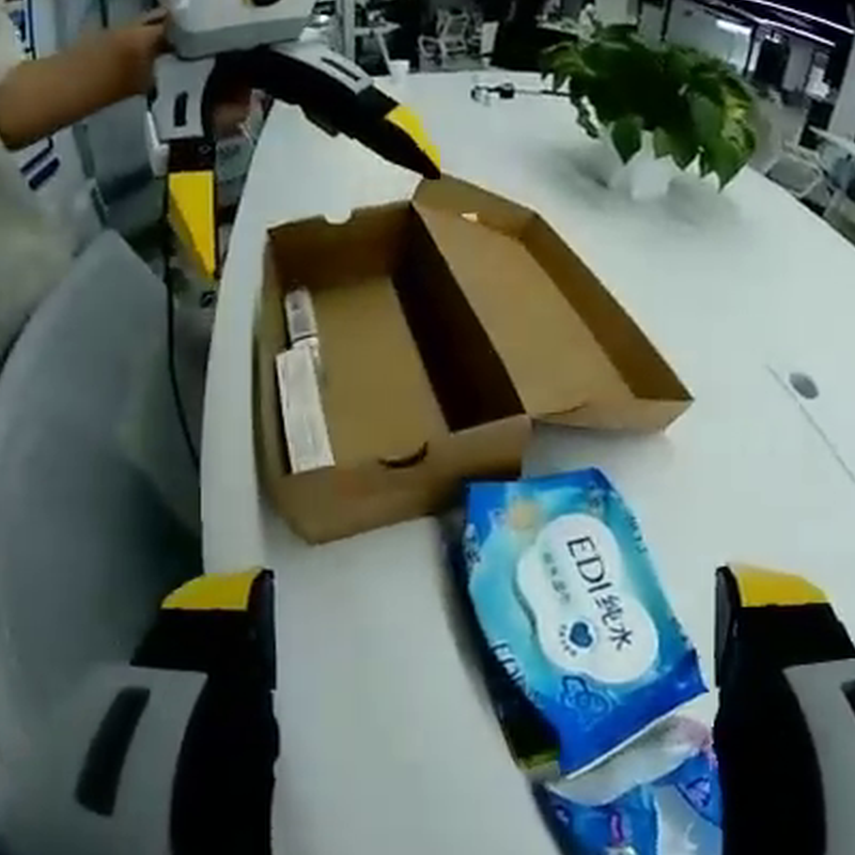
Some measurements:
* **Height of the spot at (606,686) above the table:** 4.2 cm.
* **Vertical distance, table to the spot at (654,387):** 3.0 cm.
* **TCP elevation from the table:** 16.4 cm.
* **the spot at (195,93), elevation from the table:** 26.6 cm.
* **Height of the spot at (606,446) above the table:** 0.0 cm.
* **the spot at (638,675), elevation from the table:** 3.8 cm.
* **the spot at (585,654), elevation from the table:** 4.4 cm.
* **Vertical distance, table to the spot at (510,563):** 4.5 cm.
